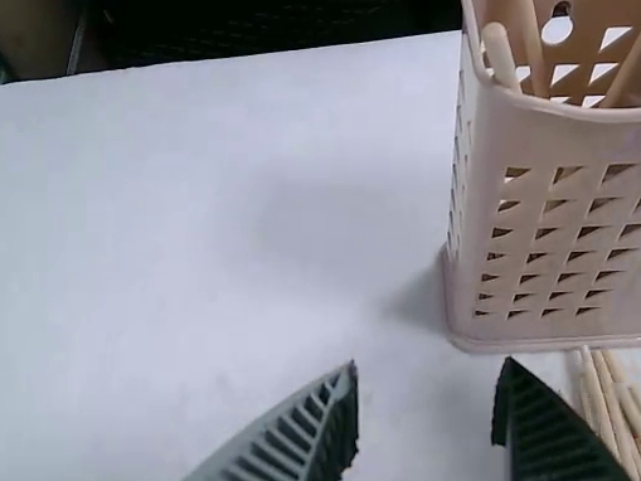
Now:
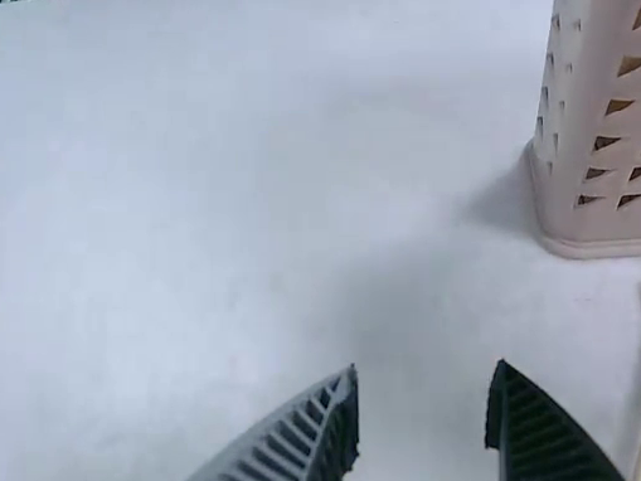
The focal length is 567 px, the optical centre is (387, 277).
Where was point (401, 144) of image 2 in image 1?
[330, 242]
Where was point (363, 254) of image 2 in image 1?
[296, 350]
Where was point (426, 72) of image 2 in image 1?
[351, 173]
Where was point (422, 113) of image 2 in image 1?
[349, 212]
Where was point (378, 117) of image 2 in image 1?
[308, 216]
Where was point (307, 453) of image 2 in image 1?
on the gripper
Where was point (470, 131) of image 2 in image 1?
[392, 229]
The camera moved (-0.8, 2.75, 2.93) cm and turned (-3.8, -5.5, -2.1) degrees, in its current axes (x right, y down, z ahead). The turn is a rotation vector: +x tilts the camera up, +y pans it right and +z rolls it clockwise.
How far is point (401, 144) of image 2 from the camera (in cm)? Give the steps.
In image 1: (330, 242)
Lens distortion: small
Without the rotation = (330, 242) rotated by (3.8, 5.5, 2.1) degrees = (386, 203)
Disparity in y = 203 − 144 = 59 px
Pixels from centre = 203 − 277 = -74 px
Depth = (focal length × move down − pixels from centre × move ahead) ÷ disparity = (567 × 2.75 − (-74) × 2.93) ÷ 59 = (1559.25 − (-216.82)) ÷ 59 = 1776.07 ÷ 59 = 30.1 cm
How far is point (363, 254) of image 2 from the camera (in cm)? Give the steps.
In image 1: (296, 350)
Lens distortion: small
Without the rotation = (296, 350) rotated by (3.8, 5.5, 2.1) degrees = (350, 309)
Disparity in y = 309 − 254 = 55 px
Pixels from centre = 309 − 277 = 32 px
Depth = (focal length × move down − pixels from centre × move ahead) ÷ disparity = (567 × 2.75 − 32 × 2.93) ÷ 55 = (1559.25 − 93.76) ÷ 55 = 1465.49 ÷ 55 = 26.6 cm
